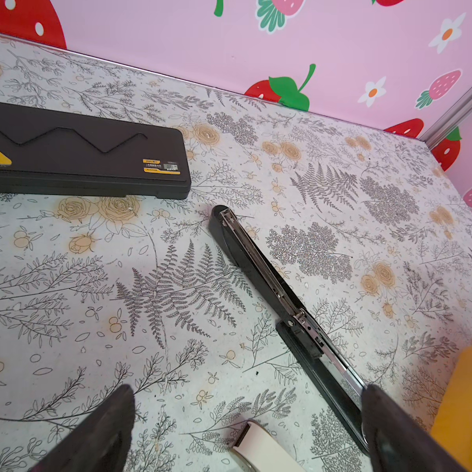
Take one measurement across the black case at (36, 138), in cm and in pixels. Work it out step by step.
Actual size ~ 8.9 cm
Edge pixels: (35, 193), (38, 108)
Size in the image = sqrt((38 - 35)**2 + (193 - 108)**2) = 85 px
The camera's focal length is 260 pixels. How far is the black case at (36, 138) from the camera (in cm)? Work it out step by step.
Depth = focal length * actual size / size in the image = 260 * 8.9 / 85 = 27.2 cm
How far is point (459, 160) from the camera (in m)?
0.690
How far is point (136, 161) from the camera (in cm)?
29.0
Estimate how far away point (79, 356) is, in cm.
21.2
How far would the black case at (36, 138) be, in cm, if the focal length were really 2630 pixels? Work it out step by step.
Depth = focal length * actual size / size in the image = 2630 * 8.9 / 85 = 275.4 cm
